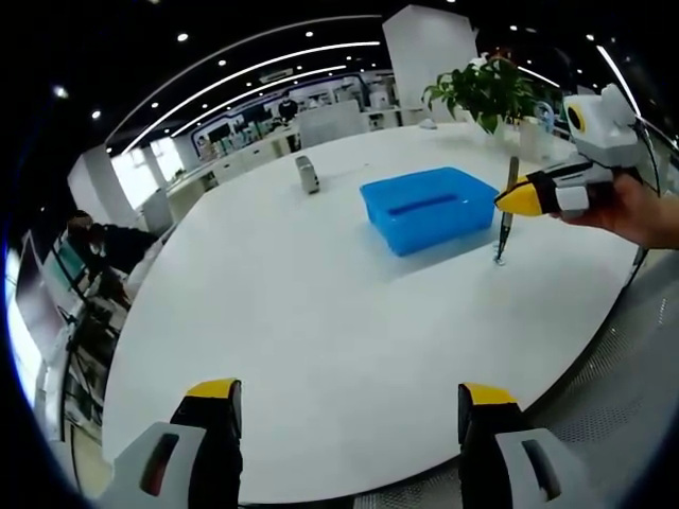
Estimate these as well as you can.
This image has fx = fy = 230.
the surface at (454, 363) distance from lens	16 cm.
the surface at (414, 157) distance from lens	53 cm.
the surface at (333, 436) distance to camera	14 cm.
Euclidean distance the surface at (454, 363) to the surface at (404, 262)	13 cm.
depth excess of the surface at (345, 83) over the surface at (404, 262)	327 cm.
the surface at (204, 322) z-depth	26 cm.
